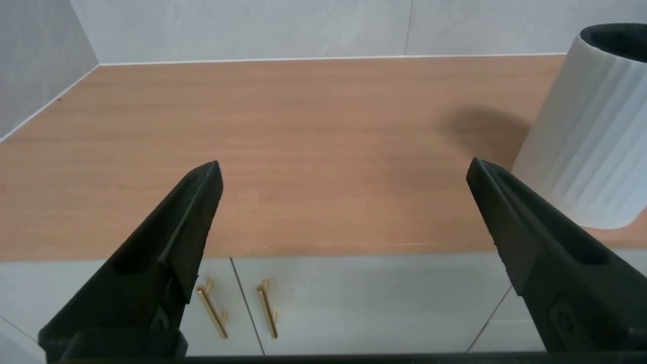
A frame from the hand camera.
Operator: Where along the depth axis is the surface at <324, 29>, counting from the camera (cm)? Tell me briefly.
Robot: In this image, the depth of the surface at <324, 29> is roughly 79.7 centimetres.
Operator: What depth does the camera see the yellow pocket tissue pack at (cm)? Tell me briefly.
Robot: I can't find the yellow pocket tissue pack in this picture.
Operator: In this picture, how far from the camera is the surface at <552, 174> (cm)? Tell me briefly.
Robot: The depth of the surface at <552, 174> is 40.2 centimetres.
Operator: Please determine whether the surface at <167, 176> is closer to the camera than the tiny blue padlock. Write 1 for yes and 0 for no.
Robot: I don't see any tiny blue padlock in this image.
